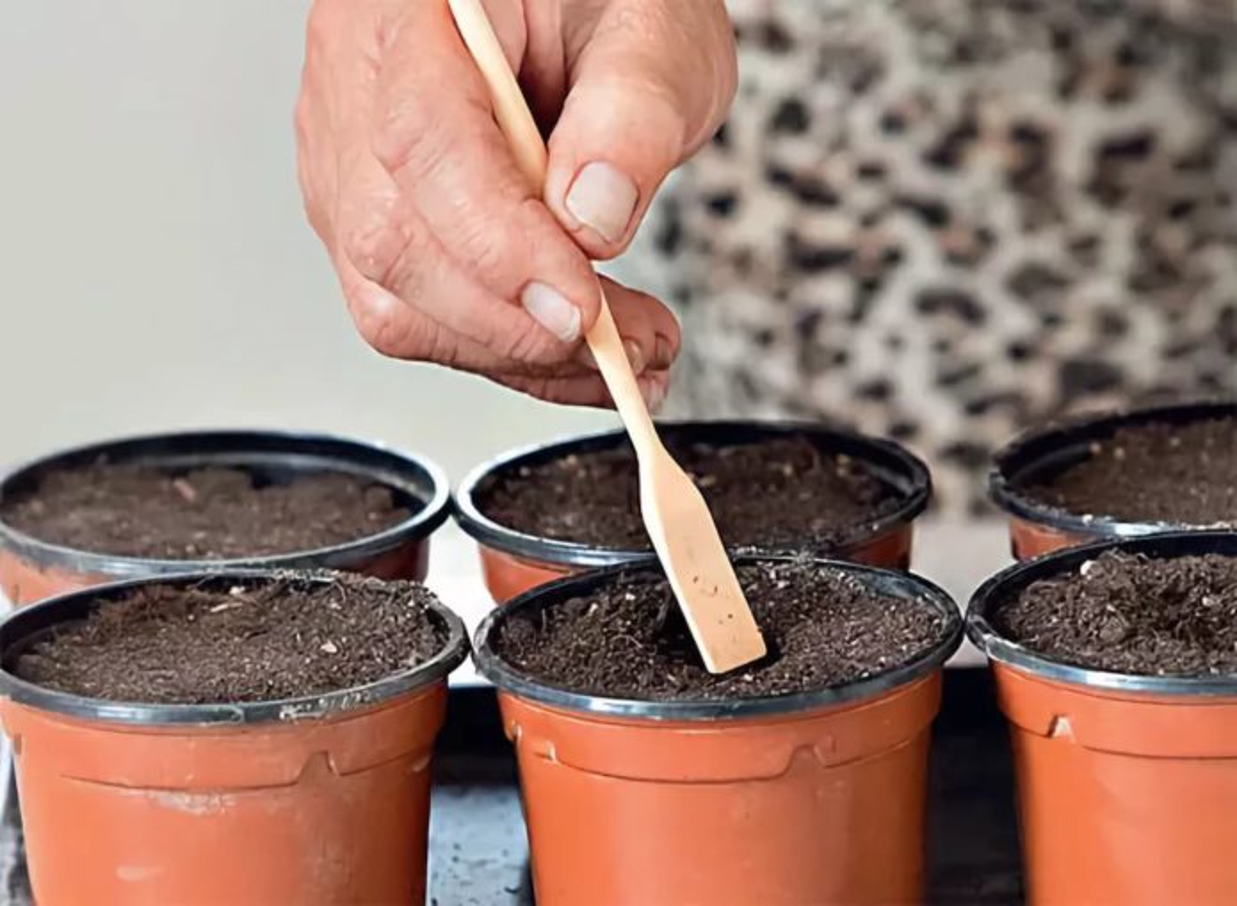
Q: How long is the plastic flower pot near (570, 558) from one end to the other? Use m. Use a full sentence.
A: The span of the plastic flower pot near (570, 558) along its longest direction is 0.111 meters.
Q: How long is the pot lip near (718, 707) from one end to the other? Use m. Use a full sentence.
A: The span of the pot lip near (718, 707) along its longest direction is 0.097 meters.
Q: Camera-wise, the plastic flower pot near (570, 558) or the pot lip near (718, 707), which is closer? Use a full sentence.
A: Between the pot lip near (718, 707) and the plastic flower pot near (570, 558), the nearer to the camera turns out to be the pot lip.
